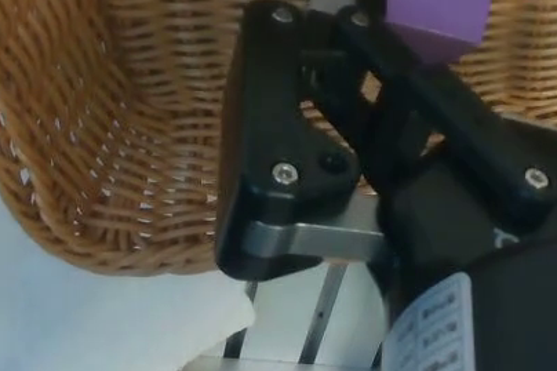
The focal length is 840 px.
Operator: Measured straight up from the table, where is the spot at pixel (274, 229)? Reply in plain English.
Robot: The spot at pixel (274, 229) is 7.0 inches above the table.
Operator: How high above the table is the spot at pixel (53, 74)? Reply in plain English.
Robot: The spot at pixel (53, 74) is 1.8 inches above the table.
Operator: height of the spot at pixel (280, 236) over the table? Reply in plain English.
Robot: Measured up from the table, the spot at pixel (280, 236) is at 7.0 inches.
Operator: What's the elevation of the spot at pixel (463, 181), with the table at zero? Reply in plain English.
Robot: Measured up from the table, the spot at pixel (463, 181) is at 6.7 inches.
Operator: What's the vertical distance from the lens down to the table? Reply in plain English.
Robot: The lens's height over the table is 10.9 inches.
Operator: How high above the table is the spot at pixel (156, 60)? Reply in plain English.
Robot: The spot at pixel (156, 60) is 0.6 inches above the table.
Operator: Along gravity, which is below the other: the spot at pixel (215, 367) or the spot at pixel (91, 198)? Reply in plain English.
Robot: The one that's lower is the spot at pixel (215, 367).
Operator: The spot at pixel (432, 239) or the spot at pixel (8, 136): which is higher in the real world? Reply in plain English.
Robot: The one that's higher is the spot at pixel (432, 239).
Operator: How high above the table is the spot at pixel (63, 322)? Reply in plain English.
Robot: Relative to the table, the height of the spot at pixel (63, 322) is 0.0 inches.
